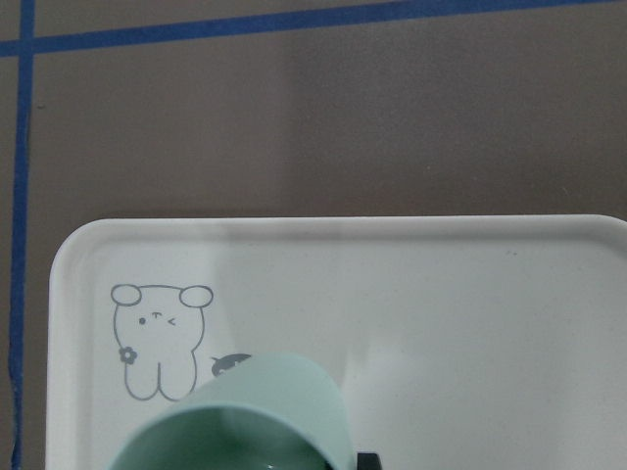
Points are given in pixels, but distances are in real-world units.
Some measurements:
The spot at column 578, row 404 lies at a distance from the spot at column 464, row 424 of about 2.1 inches.
The z-distance from the camera to the spot at column 578, row 404 is 8.5 inches.
From where the picture was taken, the spot at column 464, row 424 is about 8.8 inches away.
The direct distance between the spot at column 161, row 19 and the spot at column 323, row 84 works out to 4.1 inches.
